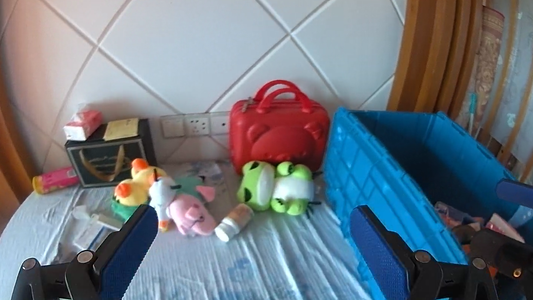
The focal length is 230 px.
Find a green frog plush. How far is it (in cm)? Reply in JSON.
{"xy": [285, 188], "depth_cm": 61.5}
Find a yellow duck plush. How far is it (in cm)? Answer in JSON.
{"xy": [131, 193], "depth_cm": 53.4}
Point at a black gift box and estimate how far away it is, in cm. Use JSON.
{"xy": [100, 162], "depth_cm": 60.4}
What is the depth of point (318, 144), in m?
0.696
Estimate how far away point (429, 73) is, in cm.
69.3
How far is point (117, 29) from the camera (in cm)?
54.3
